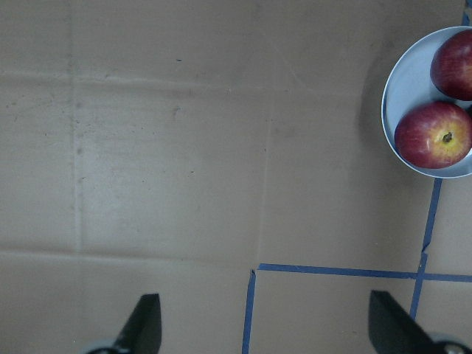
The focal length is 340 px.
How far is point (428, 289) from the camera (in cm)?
48.9
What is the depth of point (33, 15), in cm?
41.4
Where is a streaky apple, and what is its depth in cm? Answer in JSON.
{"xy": [433, 134], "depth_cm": 37.7}
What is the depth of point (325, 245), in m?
0.474
